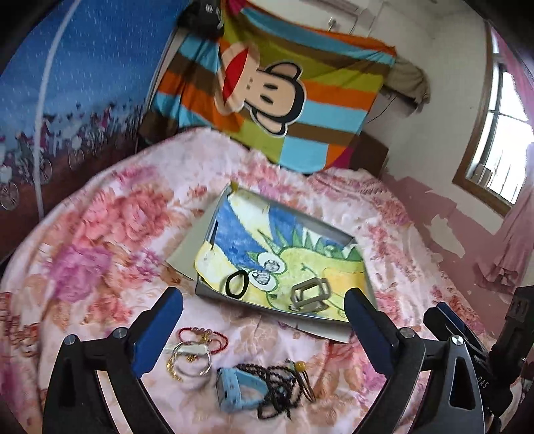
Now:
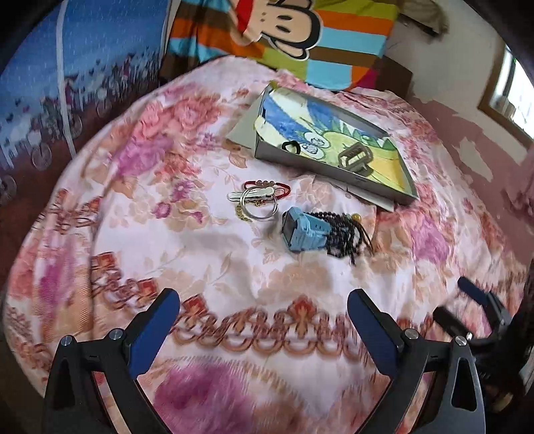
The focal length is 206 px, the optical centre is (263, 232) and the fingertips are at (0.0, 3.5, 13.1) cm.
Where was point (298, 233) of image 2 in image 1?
[227, 402]
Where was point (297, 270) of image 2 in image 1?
[226, 431]
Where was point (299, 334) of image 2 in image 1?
out of view
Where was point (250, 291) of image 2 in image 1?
out of view
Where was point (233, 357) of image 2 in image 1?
out of view
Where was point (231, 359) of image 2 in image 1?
out of view
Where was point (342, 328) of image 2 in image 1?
out of view
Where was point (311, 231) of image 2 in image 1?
[241, 402]
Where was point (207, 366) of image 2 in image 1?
out of view
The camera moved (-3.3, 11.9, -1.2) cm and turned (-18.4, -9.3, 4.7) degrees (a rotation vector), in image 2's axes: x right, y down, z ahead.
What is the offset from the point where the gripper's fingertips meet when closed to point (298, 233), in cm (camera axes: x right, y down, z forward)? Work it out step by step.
Same point in image 1: (227, 402)
Lens distortion: too large to triangulate
Depth ≈ 22.0 cm
Right of the camera = (x - centre x) · depth / focal length = (298 - 263) · 22.0 / 206 = 3.7 cm
Down from the camera = (y - centre y) · depth / focal length = (233 - 232) · 22.0 / 206 = 0.1 cm
Offset = (right, down, depth) - fingertips = (3.7, 0.1, 22.0) - (0.0, 3.5, 13.1) = (3.7, -3.4, 8.9) cm
Would closing now pinch that exact spot? no
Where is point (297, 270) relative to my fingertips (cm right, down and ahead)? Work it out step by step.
Same point in image 1: (226, 431)
Lens distortion: too large to triangulate
Depth ≈ 20.3 cm
Right of the camera = (x - centre x) · depth / focal length = (297 - 263) · 20.3 / 206 = 3.4 cm
Down from the camera = (y - centre y) · depth / focal length = (270 - 232) · 20.3 / 206 = 3.7 cm
Offset = (right, down, depth) - fingertips = (3.4, 3.7, 20.3) - (0.0, 3.5, 13.1) = (3.4, 0.2, 7.2) cm
Would closing now pinch that exact spot? no
